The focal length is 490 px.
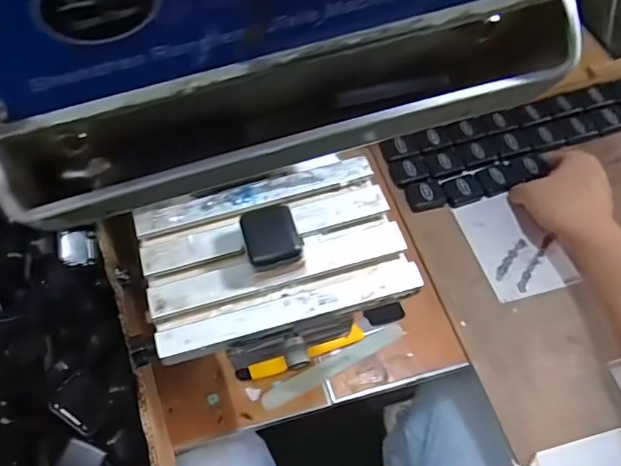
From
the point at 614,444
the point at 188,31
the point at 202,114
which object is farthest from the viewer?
the point at 614,444

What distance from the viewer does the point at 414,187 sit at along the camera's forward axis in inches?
25.70

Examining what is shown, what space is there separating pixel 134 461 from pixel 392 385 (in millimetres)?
284

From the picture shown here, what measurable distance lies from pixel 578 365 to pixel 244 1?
569 millimetres

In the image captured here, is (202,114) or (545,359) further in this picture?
(545,359)

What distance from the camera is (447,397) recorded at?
2.115 feet

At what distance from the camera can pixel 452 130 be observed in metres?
0.695

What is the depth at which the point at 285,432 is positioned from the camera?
1104 millimetres

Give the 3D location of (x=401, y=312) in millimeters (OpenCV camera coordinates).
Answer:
(103, 93, 581)

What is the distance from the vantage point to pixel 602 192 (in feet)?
1.830

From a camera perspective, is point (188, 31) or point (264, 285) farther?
point (264, 285)

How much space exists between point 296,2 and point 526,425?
0.524 metres

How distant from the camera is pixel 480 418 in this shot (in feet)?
1.968

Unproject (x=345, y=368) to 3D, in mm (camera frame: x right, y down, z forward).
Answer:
(38, 151, 546)

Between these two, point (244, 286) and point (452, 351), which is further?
point (452, 351)

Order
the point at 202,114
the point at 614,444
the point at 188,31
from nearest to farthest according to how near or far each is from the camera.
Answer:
the point at 188,31 → the point at 202,114 → the point at 614,444

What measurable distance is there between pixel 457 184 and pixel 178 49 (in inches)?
22.91

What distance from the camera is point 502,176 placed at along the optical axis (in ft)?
2.138

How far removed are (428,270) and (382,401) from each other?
60.0 centimetres

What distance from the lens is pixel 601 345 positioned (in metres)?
0.562

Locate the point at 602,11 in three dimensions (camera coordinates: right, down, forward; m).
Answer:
(0.925, -0.701, 1.756)

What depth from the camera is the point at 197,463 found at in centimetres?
50.1

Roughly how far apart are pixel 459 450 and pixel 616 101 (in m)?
0.502
